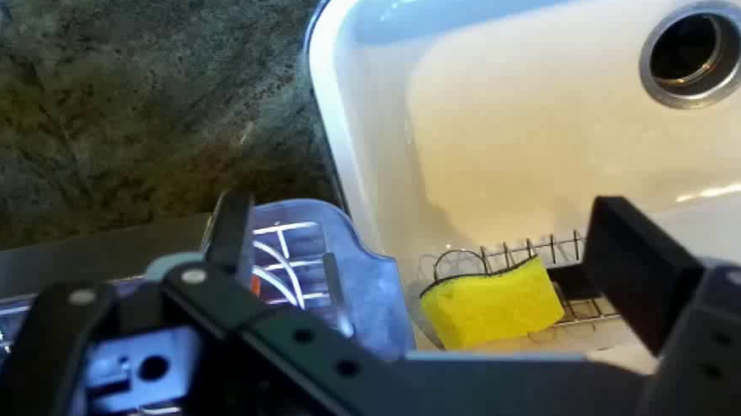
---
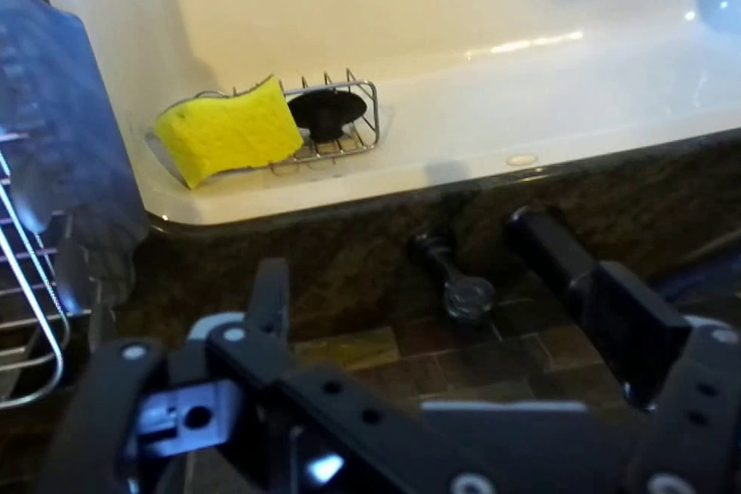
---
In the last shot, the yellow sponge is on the left.
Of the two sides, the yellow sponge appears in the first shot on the right.
